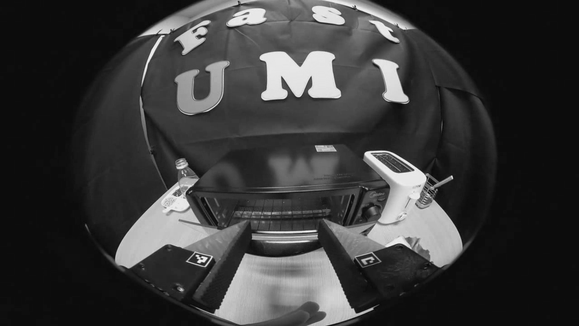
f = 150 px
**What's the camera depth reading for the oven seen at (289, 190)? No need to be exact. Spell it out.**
one hundred seventy-nine millimetres

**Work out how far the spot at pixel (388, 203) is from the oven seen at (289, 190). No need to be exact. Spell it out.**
two hundred forty-eight millimetres

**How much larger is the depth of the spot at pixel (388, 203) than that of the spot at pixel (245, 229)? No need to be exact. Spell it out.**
one hundred thirty millimetres

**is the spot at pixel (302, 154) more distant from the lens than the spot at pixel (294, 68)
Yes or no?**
no

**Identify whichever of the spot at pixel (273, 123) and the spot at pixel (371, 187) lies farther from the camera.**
the spot at pixel (273, 123)

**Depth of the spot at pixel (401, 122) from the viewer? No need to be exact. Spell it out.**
four hundred ninety-nine millimetres

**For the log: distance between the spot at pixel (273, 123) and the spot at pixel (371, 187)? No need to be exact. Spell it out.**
four hundred eighty-one millimetres

